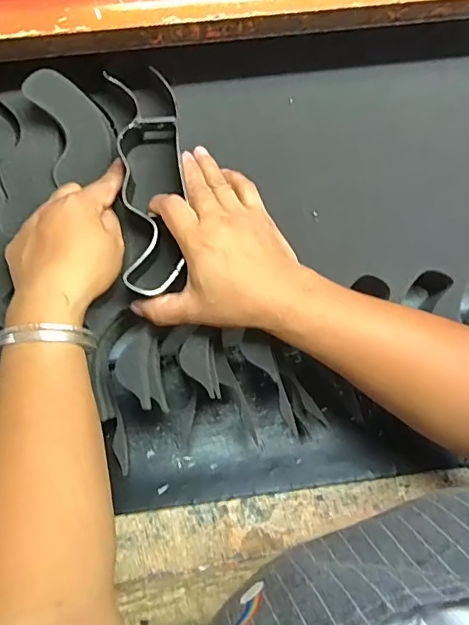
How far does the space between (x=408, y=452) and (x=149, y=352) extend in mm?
262

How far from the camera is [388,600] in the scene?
20.5 cm

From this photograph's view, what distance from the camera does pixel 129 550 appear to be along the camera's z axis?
431 millimetres

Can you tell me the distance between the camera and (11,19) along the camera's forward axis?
0.359m

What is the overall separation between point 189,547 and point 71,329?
0.774 feet

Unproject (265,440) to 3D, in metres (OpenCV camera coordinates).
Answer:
(0.030, 0.123, 0.466)

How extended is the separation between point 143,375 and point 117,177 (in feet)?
0.540

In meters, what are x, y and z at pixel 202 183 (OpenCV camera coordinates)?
(-0.026, -0.106, 0.399)

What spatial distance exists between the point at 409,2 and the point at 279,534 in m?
0.458

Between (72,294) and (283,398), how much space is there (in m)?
0.190

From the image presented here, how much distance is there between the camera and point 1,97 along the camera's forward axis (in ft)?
1.370

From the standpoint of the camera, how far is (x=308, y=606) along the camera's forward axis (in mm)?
228

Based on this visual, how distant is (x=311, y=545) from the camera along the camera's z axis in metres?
0.306

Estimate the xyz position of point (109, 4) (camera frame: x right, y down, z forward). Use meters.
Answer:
(-0.094, -0.231, 0.365)

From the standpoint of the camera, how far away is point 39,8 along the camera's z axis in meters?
0.361

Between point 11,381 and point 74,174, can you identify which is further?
point 74,174

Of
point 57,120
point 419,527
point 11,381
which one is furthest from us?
point 57,120

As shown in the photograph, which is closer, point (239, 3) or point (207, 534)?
point (239, 3)

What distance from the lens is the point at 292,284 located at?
36.7 cm

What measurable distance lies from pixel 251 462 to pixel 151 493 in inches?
3.80

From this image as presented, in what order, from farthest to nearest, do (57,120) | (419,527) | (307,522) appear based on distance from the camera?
(307,522) → (57,120) → (419,527)

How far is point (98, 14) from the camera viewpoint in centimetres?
36.5

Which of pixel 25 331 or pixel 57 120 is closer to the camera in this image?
pixel 25 331
